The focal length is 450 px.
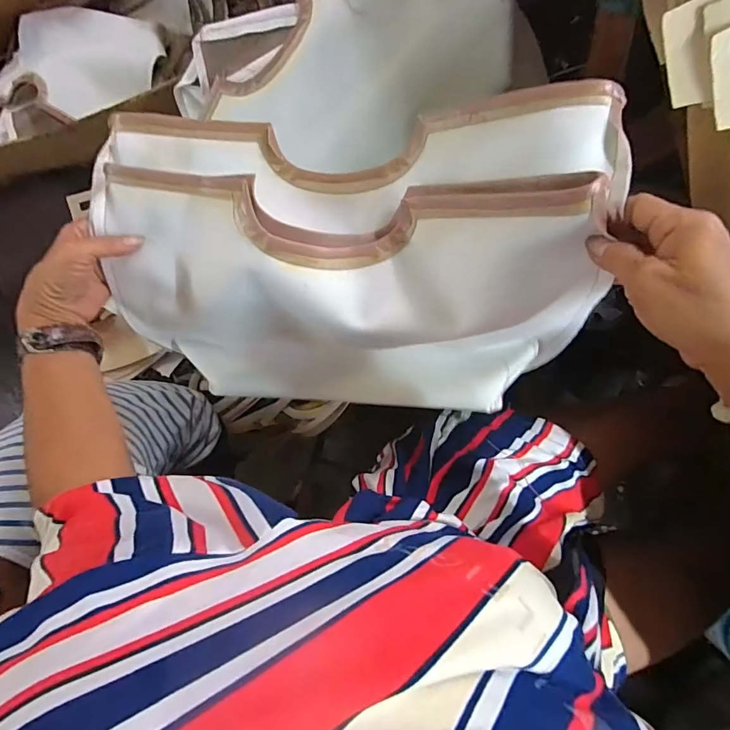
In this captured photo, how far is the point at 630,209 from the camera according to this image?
10.67 inches

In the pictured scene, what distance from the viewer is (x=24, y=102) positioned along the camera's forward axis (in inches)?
32.07

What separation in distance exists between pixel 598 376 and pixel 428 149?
2.647 ft

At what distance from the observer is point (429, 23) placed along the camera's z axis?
49.0 centimetres

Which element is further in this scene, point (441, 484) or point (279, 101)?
point (279, 101)

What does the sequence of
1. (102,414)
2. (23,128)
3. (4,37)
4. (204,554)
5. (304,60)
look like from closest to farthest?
(204,554), (102,414), (304,60), (23,128), (4,37)

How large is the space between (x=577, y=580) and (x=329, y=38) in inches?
23.90

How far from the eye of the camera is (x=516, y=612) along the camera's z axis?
0.679 ft

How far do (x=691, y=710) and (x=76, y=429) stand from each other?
1616mm

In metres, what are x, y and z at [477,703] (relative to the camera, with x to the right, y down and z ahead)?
(0.042, 0.127, 0.170)

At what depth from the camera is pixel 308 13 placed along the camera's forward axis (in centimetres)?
51.6

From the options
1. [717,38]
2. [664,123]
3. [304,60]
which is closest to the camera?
[717,38]

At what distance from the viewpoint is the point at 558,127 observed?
29.2 cm

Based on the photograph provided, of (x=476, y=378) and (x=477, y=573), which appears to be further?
(x=476, y=378)

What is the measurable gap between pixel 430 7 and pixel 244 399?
2.138ft

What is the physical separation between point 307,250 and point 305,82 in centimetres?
29.7

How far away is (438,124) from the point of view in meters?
0.34

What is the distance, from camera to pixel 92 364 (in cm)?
37.2

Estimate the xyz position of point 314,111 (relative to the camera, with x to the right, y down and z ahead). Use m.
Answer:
(-0.058, -0.290, 0.517)

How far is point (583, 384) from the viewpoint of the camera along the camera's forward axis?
1015 mm

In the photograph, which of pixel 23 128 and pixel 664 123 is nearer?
pixel 664 123

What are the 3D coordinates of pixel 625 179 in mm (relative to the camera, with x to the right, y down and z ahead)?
(160, -114, 276)

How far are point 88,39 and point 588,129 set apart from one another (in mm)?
937
